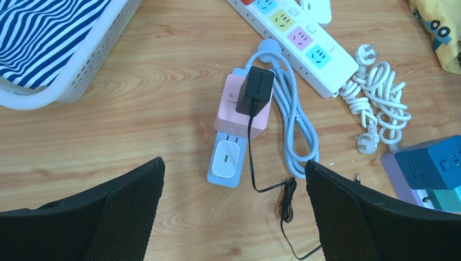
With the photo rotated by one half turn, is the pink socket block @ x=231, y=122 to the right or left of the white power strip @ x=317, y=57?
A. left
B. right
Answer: B. right
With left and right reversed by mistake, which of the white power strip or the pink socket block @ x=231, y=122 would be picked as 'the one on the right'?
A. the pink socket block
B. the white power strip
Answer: A. the pink socket block
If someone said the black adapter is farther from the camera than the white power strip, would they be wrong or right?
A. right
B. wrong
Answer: B. wrong
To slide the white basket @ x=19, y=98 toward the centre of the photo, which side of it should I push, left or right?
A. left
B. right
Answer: A. left
